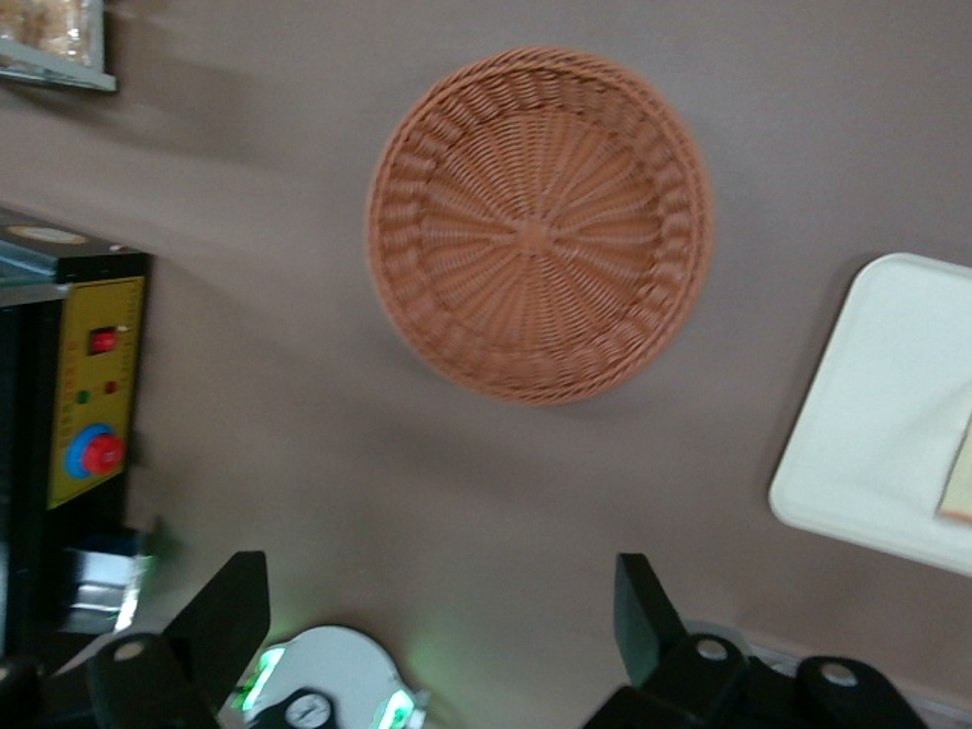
(1) Up or down relative to the camera picture to get the arm pointing at the reddish-brown wicker basket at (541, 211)?
Solution: Up.
(2) Check whether the reddish-brown wicker basket lies right of the TCP. Answer yes or no.
Solution: Yes.
(3) Does the TCP fall short of the reddish-brown wicker basket after 980 mm along its heading? Answer yes or no.
Solution: No.
